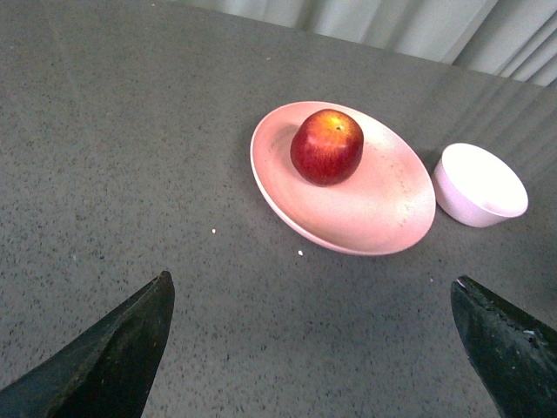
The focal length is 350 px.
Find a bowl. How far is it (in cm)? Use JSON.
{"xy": [479, 189], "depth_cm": 45.5}
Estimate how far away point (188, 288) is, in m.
0.28
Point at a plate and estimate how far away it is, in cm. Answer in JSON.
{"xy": [376, 213], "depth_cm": 38.9}
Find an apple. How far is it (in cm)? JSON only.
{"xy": [327, 143], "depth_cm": 34.3}
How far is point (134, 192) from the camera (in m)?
0.33
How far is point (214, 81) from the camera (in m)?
0.45
